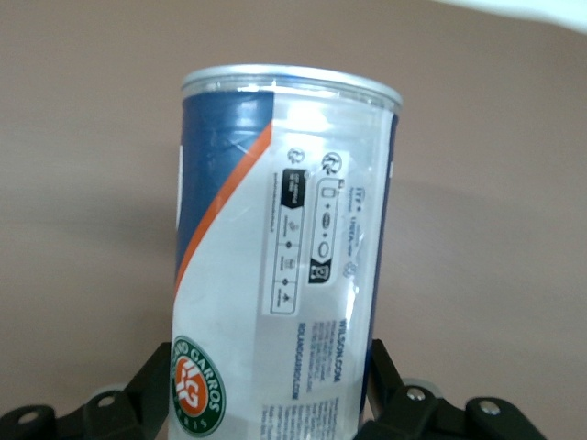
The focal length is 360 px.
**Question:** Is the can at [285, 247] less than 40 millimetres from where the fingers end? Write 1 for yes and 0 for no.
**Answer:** 0

